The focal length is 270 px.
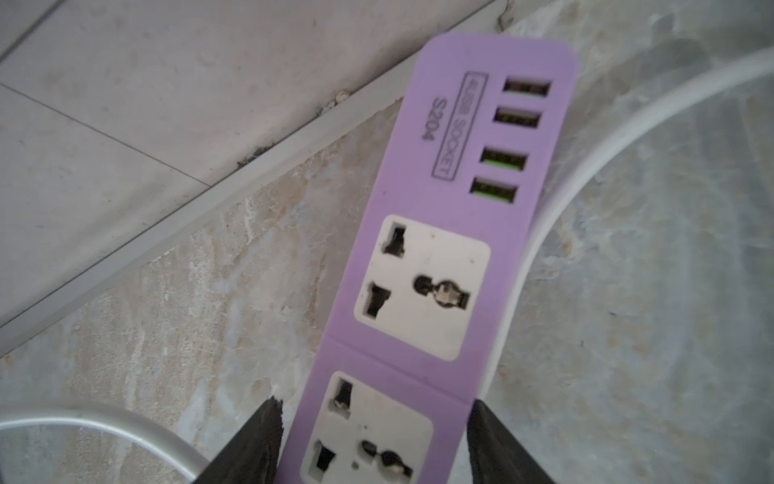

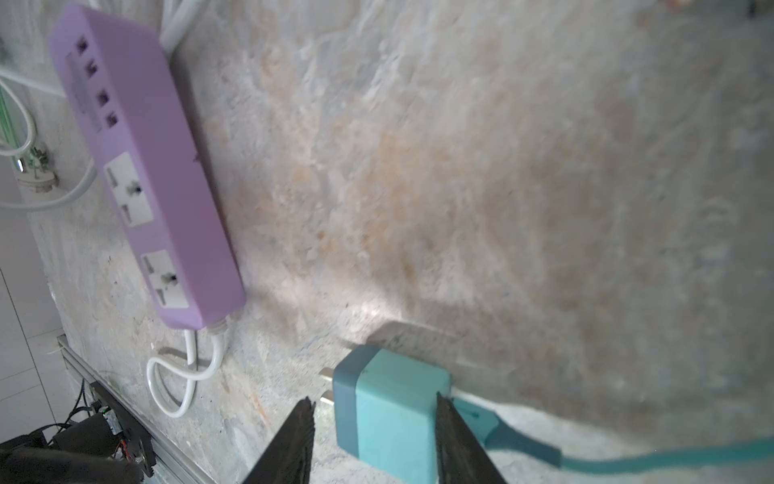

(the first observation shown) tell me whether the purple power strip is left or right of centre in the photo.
right
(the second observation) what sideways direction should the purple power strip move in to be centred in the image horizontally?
right
